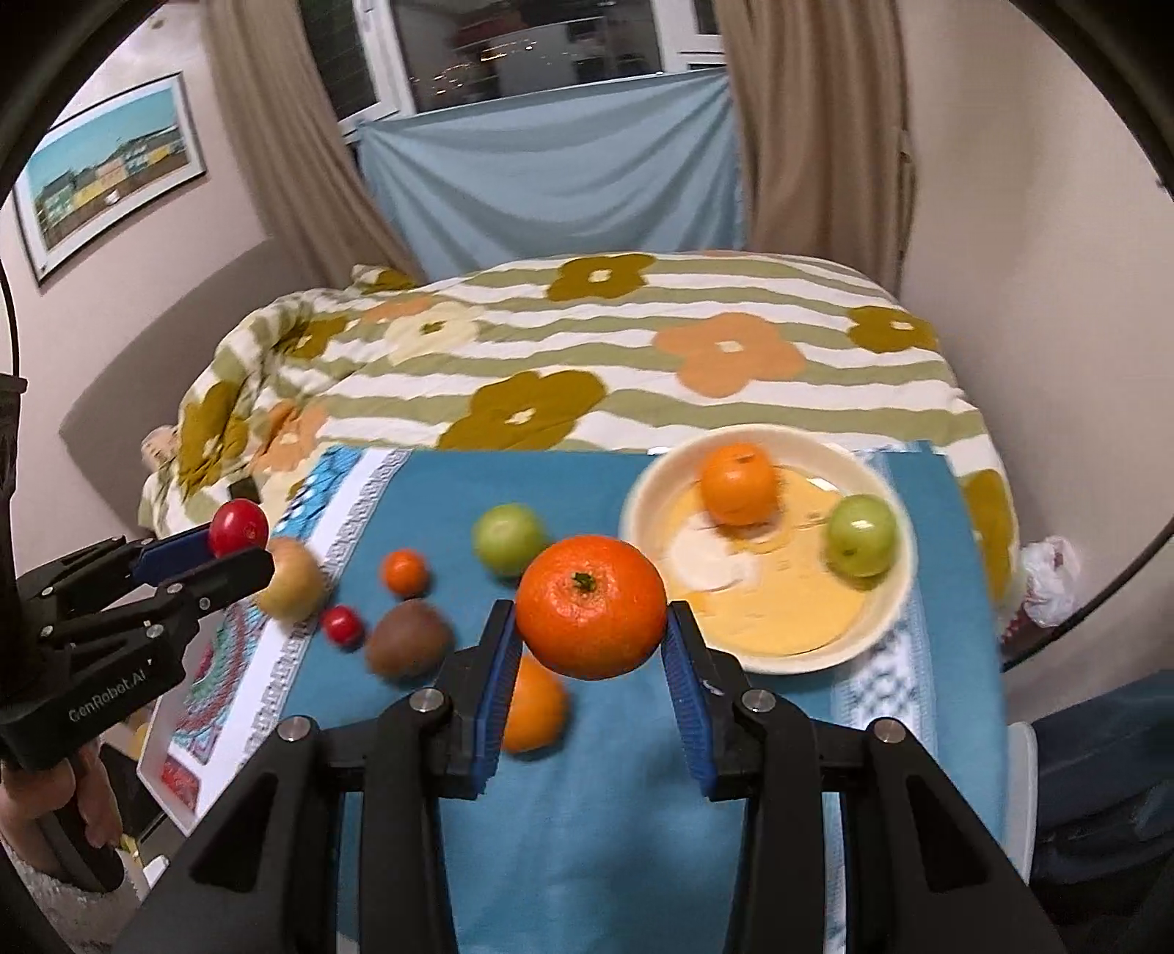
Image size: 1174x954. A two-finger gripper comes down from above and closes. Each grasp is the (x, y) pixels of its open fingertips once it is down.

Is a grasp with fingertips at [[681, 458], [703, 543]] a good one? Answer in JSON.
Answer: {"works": false, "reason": "slips"}

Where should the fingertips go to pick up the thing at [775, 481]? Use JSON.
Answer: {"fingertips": [[684, 487], [792, 502]]}

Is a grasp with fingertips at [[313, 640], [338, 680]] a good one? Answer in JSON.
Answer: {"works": false, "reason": "misses"}

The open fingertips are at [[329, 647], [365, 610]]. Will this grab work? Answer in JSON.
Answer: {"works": true}

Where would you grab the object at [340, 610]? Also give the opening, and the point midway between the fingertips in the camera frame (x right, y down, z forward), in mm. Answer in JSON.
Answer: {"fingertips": [[330, 658], [368, 606]], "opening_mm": 53, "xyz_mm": [-184, 100, 302]}

